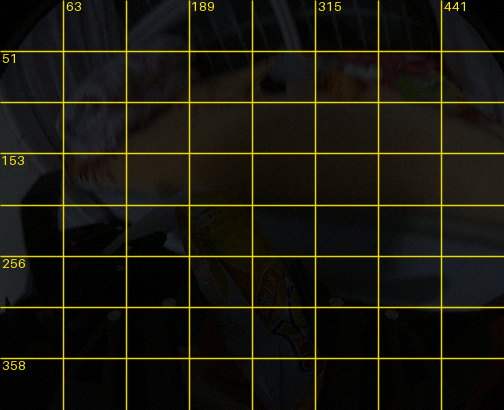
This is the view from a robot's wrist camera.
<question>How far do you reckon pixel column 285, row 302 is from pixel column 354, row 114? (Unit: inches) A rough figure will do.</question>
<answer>8 in</answer>
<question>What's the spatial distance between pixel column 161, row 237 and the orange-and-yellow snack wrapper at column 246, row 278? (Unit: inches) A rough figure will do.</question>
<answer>6 in</answer>
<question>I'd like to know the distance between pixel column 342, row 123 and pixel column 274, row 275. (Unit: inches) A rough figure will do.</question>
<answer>6 in</answer>
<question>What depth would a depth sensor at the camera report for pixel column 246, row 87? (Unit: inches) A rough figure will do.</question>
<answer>16 in</answer>
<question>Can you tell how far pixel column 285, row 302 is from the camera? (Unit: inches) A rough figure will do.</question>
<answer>4 in</answer>
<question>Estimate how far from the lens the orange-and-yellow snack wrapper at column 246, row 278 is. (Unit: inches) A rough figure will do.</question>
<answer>4 in</answer>
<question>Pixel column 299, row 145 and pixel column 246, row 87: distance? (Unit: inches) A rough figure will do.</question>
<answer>14 in</answer>
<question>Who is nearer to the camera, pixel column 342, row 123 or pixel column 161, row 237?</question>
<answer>Pixel column 342, row 123</answer>
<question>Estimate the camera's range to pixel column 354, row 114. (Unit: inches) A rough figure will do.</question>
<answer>7 in</answer>
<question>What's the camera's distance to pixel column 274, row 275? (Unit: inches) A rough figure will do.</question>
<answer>4 in</answer>
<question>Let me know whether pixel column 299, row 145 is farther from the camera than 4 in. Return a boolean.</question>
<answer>True</answer>
